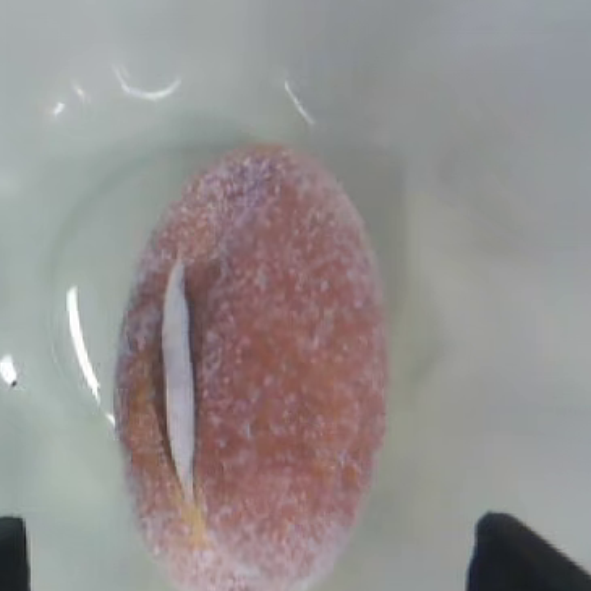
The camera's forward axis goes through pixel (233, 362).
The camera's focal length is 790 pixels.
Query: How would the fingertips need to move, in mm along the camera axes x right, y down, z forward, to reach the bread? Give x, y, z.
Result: (2, -27, 40)
